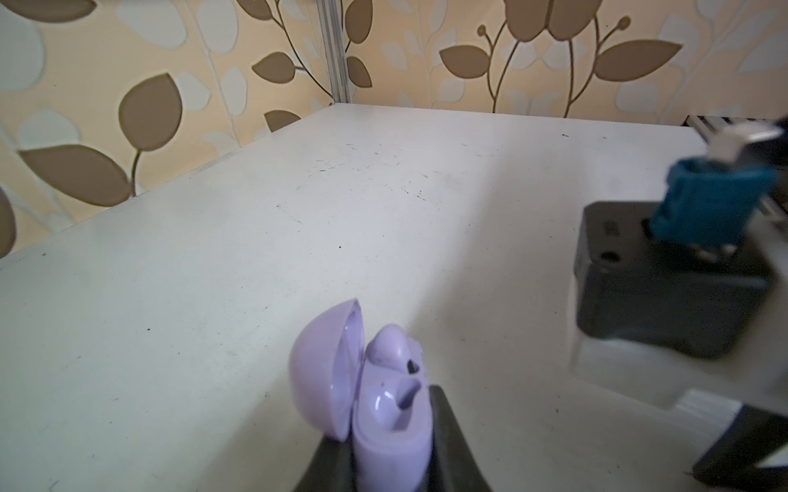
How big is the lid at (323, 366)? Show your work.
True size ≈ 3.4 cm
Opposite edges: (313, 425), (335, 305)
Size in the image = √((335 - 313)² + (425 - 305)²) = 122 px
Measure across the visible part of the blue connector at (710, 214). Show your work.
True size ≈ 1.7 cm
Opposite edges: (706, 247), (718, 165)
Size in the image = √((718 - 706)² + (247 - 165)²) = 83 px
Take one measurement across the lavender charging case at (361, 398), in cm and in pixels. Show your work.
True size ≈ 3.6 cm
Opposite edges: (298, 410), (428, 387)
Size in the image = √((428 - 298)² + (410 - 387)²) = 132 px
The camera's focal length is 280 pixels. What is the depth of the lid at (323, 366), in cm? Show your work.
Depth = focal length × true size / size in the image = 280 × 3.4 / 122 = 7.8 cm
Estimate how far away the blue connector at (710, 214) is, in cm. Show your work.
Depth = focal length × true size / size in the image = 280 × 1.7 / 83 = 5.7 cm
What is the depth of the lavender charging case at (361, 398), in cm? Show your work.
Depth = focal length × true size / size in the image = 280 × 3.6 / 132 = 7.6 cm
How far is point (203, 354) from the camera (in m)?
0.197
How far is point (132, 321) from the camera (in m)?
0.225
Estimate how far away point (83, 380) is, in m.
0.189
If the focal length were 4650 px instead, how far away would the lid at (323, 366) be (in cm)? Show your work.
Depth = focal length × true size / size in the image = 4650 × 3.4 / 122 = 129.6 cm
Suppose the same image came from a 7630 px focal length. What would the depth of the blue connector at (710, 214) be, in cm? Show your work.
Depth = focal length × true size / size in the image = 7630 × 1.7 / 83 = 156.3 cm
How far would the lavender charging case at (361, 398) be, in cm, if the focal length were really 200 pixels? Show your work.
Depth = focal length × true size / size in the image = 200 × 3.6 / 132 = 5.5 cm
